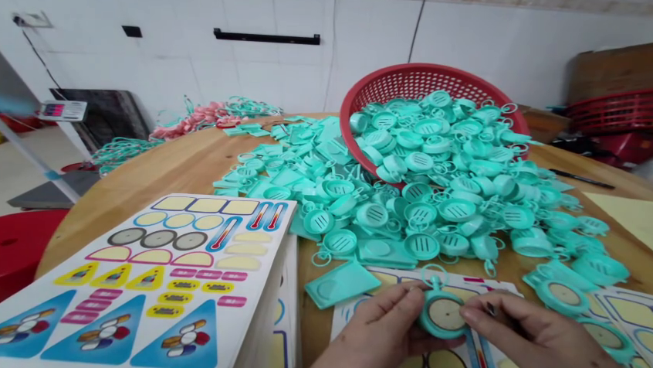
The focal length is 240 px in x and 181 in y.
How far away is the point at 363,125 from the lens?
0.475 m

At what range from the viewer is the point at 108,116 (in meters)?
1.550

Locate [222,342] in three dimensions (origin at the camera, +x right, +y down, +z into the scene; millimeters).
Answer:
(-84, 171, 204)

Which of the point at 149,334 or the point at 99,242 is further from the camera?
the point at 99,242

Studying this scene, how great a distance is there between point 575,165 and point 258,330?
3.170ft

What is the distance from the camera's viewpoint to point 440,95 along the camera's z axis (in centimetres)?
49.6

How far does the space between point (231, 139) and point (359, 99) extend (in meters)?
0.444

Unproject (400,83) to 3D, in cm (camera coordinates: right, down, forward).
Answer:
(17.0, -30.6, 54.2)

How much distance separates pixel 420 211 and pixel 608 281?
0.893 feet

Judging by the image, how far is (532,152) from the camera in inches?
28.93

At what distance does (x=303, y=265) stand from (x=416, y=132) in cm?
35.7

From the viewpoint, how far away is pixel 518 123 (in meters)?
0.478

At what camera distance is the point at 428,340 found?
215mm

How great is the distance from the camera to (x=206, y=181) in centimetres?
53.4

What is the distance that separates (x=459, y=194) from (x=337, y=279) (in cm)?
24.5

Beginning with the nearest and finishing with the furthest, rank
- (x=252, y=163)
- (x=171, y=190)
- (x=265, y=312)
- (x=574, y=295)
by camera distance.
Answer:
(x=265, y=312), (x=574, y=295), (x=171, y=190), (x=252, y=163)

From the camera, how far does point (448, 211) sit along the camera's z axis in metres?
0.349

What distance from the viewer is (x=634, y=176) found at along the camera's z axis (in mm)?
669

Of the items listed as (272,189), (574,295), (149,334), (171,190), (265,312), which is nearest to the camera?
(149,334)

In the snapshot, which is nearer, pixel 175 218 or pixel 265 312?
pixel 265 312

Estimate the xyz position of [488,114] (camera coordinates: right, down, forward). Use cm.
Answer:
(34.6, -19.7, 49.6)

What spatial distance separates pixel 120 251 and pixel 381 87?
1.910 ft

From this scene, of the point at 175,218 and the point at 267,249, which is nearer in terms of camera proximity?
the point at 267,249
